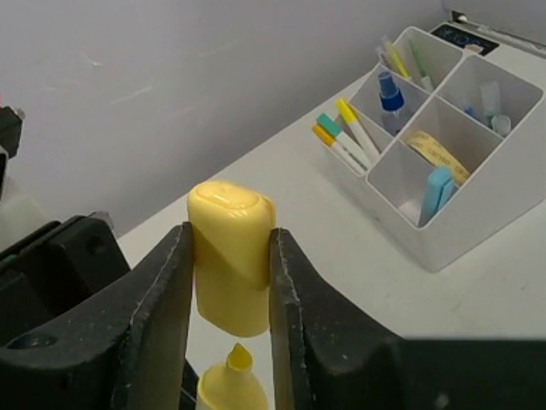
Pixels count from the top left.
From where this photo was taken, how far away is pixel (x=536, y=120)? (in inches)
Roughly 18.6 in from the viewpoint.
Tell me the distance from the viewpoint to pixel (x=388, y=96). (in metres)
The camera is 0.570 m from pixel (x=388, y=96).
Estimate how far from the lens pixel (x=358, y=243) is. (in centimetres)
About 60.0 cm.
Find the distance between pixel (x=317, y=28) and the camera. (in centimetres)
The camera is 78.1 cm from pixel (x=317, y=28).
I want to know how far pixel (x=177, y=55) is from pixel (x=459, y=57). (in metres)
Somewhere around 0.351 m.
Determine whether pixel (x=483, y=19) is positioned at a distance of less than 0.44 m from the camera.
No.
